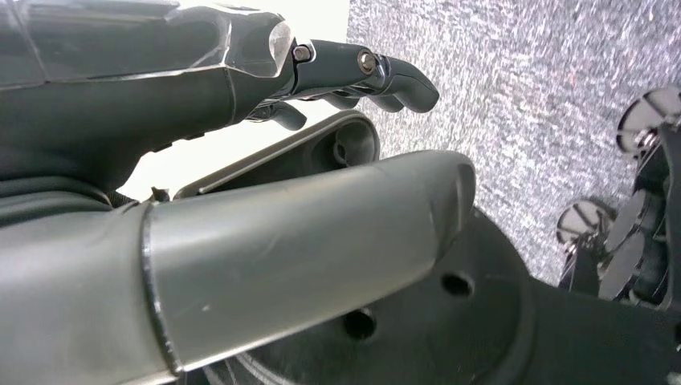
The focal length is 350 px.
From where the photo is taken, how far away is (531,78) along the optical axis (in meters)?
0.50

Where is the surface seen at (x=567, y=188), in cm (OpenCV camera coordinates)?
(32.0, -1.1, 49.0)

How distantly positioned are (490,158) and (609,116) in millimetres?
190

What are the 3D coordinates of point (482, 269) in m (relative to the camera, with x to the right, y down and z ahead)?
(0.040, 0.021, 0.098)

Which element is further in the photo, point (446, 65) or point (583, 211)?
point (446, 65)

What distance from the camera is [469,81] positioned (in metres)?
0.59

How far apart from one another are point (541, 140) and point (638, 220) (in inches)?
12.30

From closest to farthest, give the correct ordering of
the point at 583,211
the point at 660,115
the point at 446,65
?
the point at 660,115
the point at 583,211
the point at 446,65

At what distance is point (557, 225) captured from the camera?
50.7cm

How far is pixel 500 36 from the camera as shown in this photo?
52.2 cm

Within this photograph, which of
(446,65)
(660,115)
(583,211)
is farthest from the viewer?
(446,65)

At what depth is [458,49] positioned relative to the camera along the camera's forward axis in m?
0.59

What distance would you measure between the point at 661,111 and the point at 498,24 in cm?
25.1

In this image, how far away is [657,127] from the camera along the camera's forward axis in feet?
1.11

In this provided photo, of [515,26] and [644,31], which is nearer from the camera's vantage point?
[644,31]

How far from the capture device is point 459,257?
0.10 metres

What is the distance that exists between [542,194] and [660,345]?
17.22 inches

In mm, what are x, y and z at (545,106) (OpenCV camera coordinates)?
(288, -128, 489)

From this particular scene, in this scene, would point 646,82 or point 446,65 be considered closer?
point 646,82

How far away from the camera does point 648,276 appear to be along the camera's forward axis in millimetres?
191

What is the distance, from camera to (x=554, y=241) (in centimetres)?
52.8

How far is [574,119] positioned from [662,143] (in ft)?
0.54

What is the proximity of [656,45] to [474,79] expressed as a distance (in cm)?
24.5
